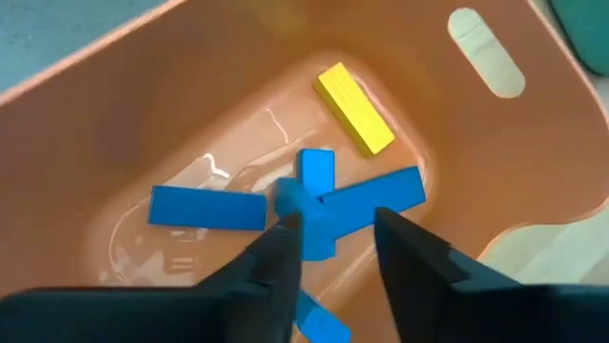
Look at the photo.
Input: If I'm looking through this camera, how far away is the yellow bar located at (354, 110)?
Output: Depth: 23.2 centimeters.
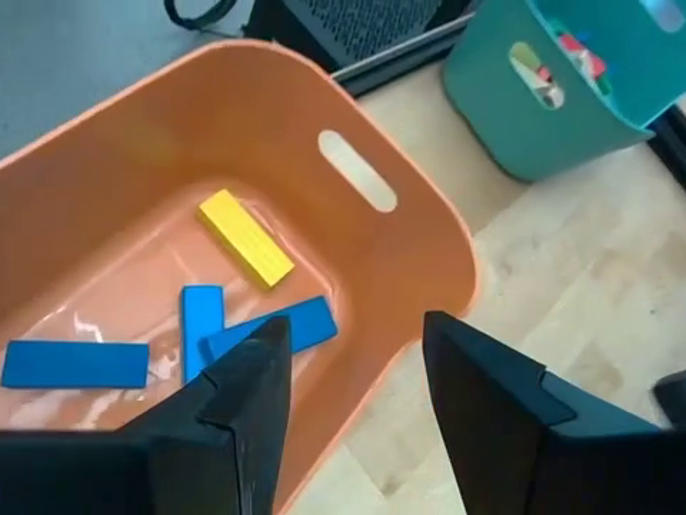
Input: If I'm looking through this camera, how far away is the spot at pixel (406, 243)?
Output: Depth: 27.5 centimeters.
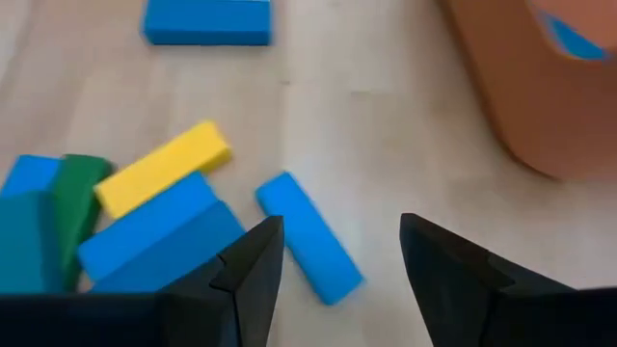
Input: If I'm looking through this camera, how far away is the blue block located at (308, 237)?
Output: Depth: 17.2 centimeters.
